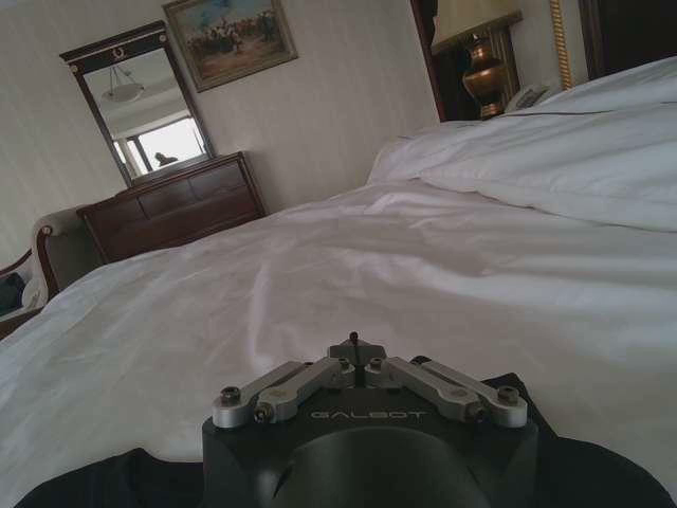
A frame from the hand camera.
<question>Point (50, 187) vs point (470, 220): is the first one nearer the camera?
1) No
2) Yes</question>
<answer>1</answer>
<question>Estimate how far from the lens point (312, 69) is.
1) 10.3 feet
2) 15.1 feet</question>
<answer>1</answer>
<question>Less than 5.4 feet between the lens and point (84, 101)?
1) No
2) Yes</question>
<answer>1</answer>
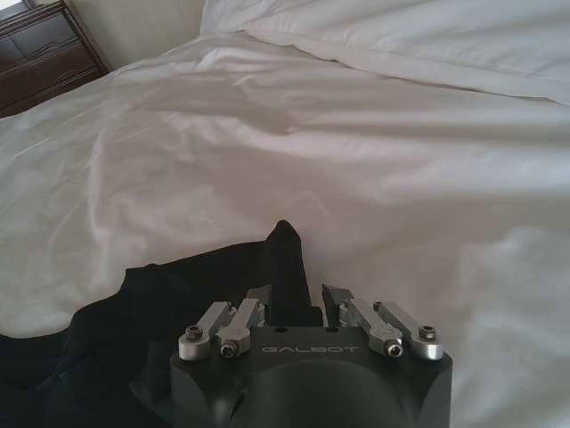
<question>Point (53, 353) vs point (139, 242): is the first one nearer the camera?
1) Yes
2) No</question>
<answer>1</answer>
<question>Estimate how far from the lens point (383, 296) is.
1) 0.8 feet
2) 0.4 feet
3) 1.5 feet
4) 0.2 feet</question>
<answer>1</answer>
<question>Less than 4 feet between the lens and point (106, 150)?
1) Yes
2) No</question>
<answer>1</answer>
